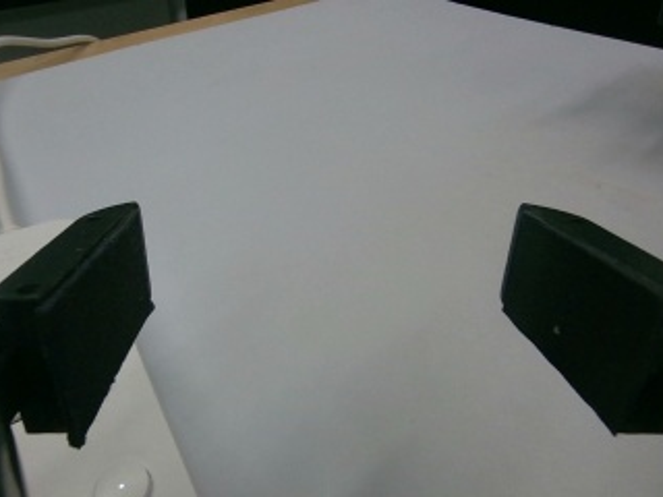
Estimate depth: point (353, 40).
51.3 centimetres

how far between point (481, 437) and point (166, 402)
12.0 centimetres

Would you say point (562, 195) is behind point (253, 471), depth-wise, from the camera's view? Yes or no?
Yes

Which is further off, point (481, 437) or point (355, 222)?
Point (355, 222)

